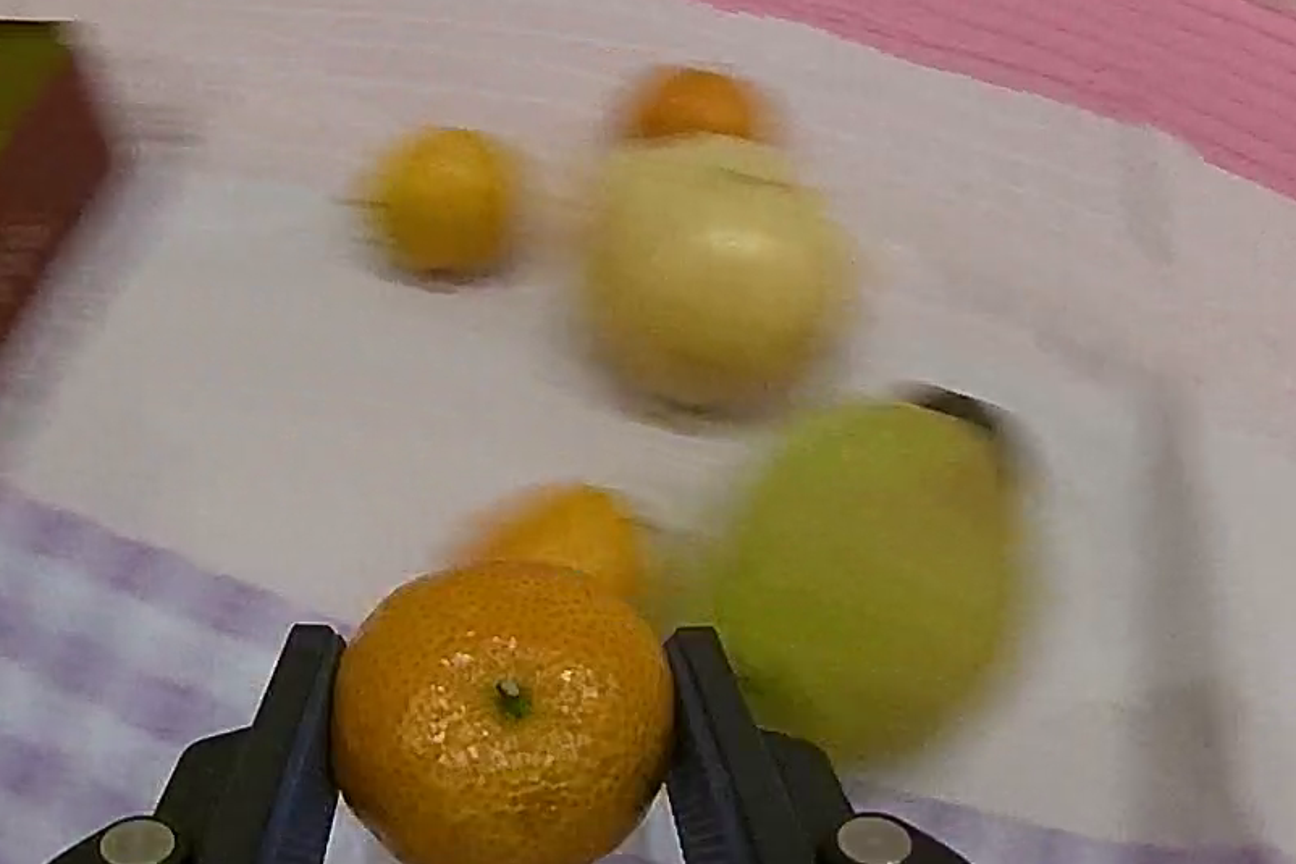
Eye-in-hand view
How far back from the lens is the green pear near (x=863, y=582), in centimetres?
14.0 cm

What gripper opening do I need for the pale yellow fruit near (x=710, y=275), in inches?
2.3 in

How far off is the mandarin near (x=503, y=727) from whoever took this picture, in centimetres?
9.6 cm

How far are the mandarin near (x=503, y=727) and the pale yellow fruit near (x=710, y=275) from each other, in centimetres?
12.5 cm

